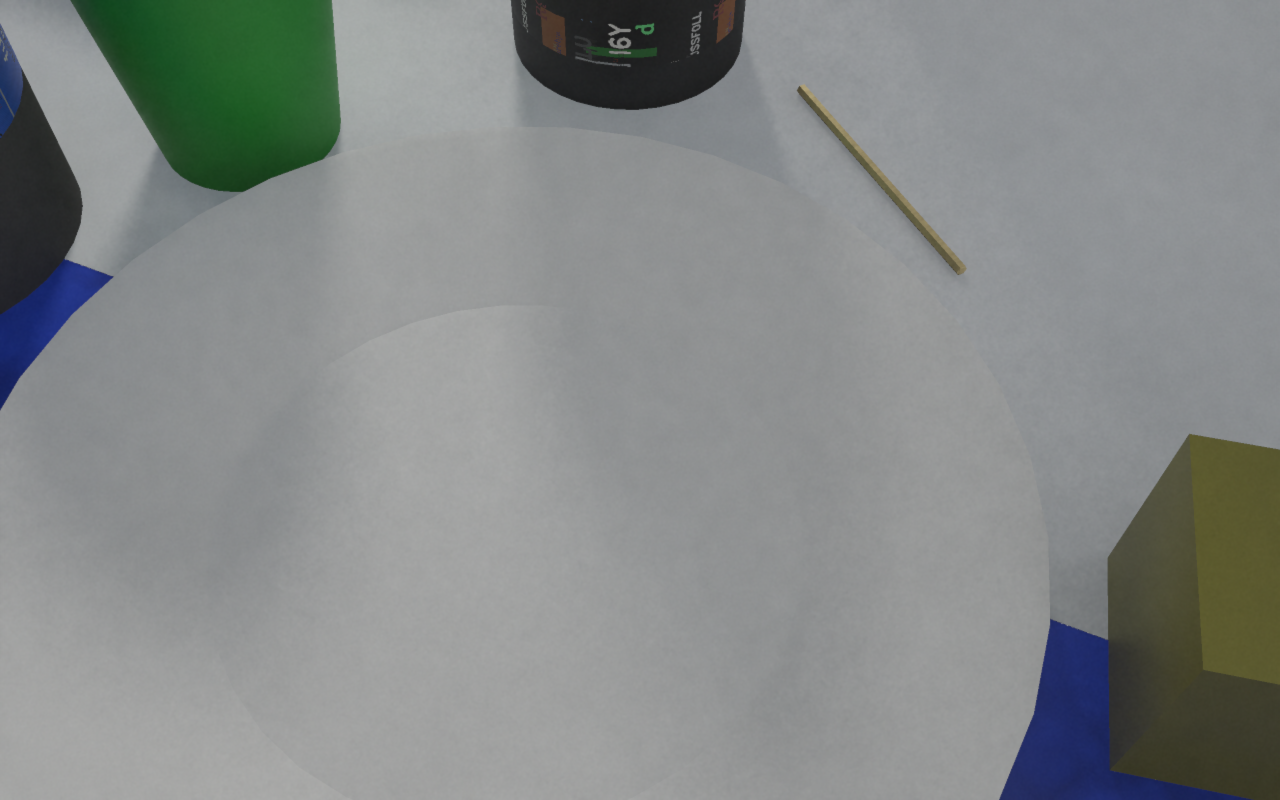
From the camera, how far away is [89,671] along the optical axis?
235mm

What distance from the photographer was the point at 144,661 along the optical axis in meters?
0.240

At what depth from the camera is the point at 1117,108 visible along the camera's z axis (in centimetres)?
35.1

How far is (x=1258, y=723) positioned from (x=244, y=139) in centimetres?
25.8

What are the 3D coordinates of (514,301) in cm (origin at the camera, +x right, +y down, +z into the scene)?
(-3.1, -2.4, 30.0)

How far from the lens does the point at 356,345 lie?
29.2 cm

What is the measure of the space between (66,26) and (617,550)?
243 mm

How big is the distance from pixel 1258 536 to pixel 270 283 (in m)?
0.216

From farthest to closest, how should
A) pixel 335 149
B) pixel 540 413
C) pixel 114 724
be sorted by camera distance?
pixel 335 149 > pixel 540 413 > pixel 114 724

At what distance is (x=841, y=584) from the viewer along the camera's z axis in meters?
0.253

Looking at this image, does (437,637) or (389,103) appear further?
(389,103)

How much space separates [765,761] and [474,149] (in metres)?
0.167

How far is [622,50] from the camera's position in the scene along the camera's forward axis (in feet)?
1.087

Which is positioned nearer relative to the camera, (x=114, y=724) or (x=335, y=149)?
(x=114, y=724)

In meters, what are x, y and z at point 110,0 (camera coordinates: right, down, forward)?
(-0.116, -0.088, 0.271)

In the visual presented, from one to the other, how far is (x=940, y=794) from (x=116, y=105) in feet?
0.928

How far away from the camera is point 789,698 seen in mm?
240

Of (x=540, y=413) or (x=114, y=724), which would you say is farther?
(x=540, y=413)

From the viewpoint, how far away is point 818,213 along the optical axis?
298mm

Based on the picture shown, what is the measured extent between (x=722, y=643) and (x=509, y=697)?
0.044 metres

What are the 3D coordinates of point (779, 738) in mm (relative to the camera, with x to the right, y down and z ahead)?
(26, 64, 234)

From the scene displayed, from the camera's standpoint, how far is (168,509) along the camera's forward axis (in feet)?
0.858

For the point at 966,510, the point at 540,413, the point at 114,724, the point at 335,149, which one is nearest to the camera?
the point at 114,724
